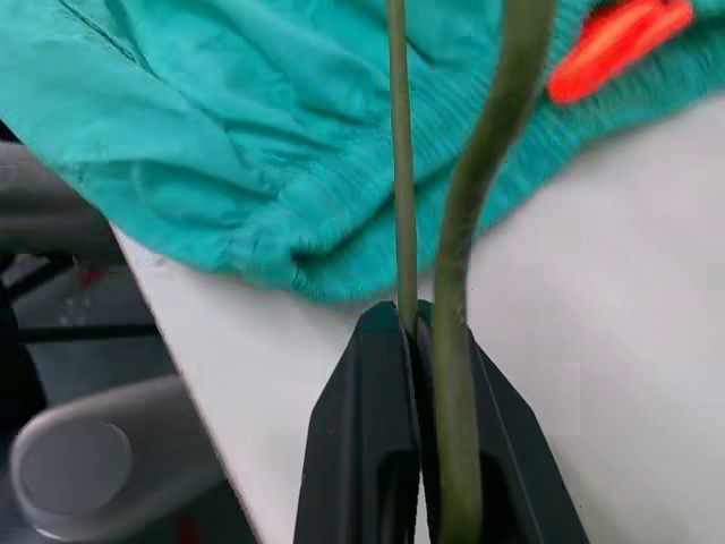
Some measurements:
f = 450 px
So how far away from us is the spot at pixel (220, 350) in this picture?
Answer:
134mm
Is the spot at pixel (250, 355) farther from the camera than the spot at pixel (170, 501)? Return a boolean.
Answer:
False
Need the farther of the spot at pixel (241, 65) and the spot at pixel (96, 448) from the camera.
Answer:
The spot at pixel (96, 448)
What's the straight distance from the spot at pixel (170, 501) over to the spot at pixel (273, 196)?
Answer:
267mm
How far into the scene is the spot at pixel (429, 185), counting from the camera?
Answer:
139mm
